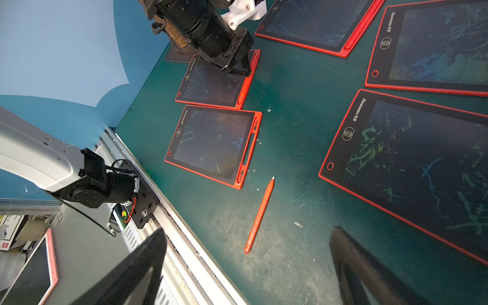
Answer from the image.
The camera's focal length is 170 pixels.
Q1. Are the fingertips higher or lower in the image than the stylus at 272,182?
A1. Lower.

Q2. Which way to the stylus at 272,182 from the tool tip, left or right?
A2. Right.

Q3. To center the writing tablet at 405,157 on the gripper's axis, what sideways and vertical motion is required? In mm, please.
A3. Right 207 mm, down 26 mm.

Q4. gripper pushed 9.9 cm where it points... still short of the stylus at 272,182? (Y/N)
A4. Y.

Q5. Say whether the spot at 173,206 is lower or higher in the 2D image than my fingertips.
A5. Higher.

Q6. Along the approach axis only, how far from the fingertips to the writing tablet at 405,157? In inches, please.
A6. 5.1 in.

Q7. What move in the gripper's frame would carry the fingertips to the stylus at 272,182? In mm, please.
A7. Right 45 mm, down 96 mm, forward 167 mm.

